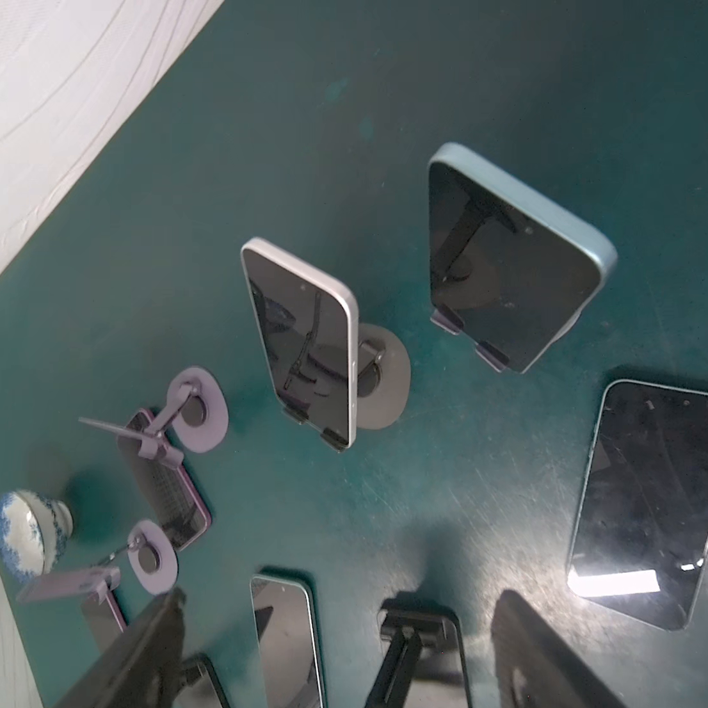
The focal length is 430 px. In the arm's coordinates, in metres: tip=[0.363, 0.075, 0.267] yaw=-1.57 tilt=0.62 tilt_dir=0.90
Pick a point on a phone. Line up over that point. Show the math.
Phone: at (667, 436)
Spot straight below the gripper: (505, 418)
Error right in the image ≈ 0.096 m
Error up in the image ≈ -0.001 m
Image right, in the arm's axes = (cos(yaw), sin(yaw)) = (cos(-1.57), sin(-1.57)) = (0.001, -1.000)
Image up, in the arm's axes = (-sin(yaw), cos(yaw)) = (1.000, 0.001)
Move = error right · image right + error up · image up = 0.096 · (0.001, -1.000) + (-0.001) · (1.000, 0.001) = (-0.001, -0.096) m
New position = tip + move = (0.363, 0.075) + (-0.001, -0.096) = (0.362, -0.021) m
Distance to move = √((-0.001)² + (-0.096)²) = 0.096 m
Lined up to begin with (within 0.02 m)? 0.096 ≥ 0.02, so no
